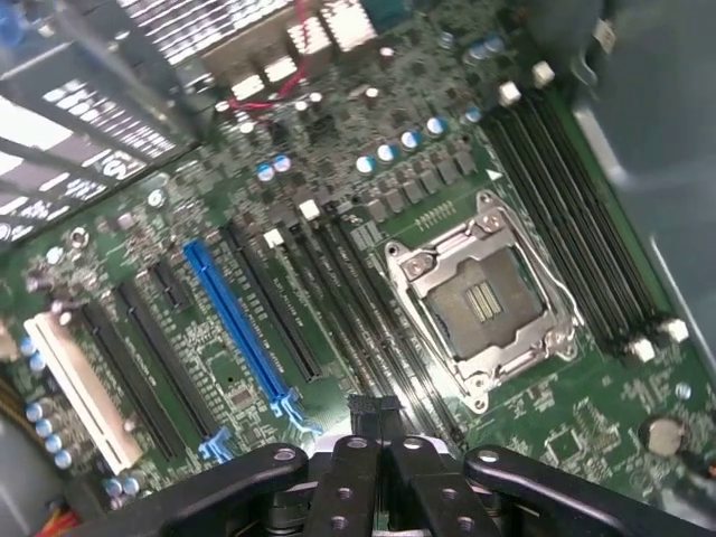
(1) How far is point (x=661, y=261) away from point (x=421, y=43), in cm? Roughly is fine. Number only.
Solution: 17
(2) How far is point (x=594, y=131) away from point (x=561, y=407), in cm? Roughly is fine. Number only.
Solution: 15
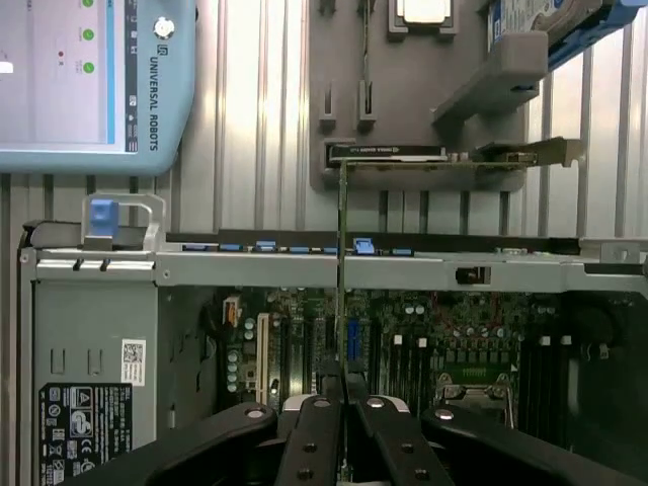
(3) How far is point (x=278, y=383) away from point (x=28, y=314), in cm? Roughly is fine. Number only.
Solution: 21
(4) How far is point (x=138, y=309) away from point (x=169, y=427), in cm? Roughly is fine. Number only.
Solution: 8
